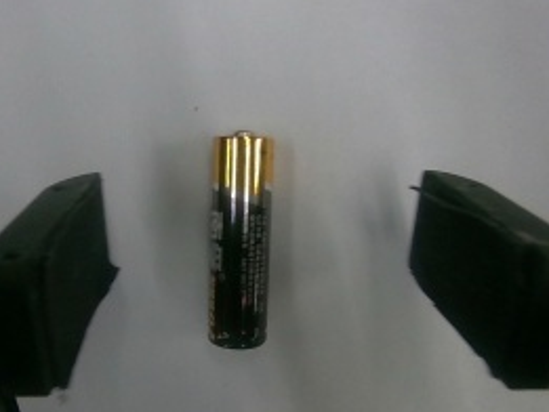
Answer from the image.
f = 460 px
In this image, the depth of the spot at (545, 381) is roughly 2.9 inches.
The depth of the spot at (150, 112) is 4.4 inches.
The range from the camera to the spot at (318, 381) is 4.7 inches.
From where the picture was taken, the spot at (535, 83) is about 4.5 inches away.
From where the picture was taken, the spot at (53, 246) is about 2.7 inches away.
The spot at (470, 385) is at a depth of 4.8 inches.
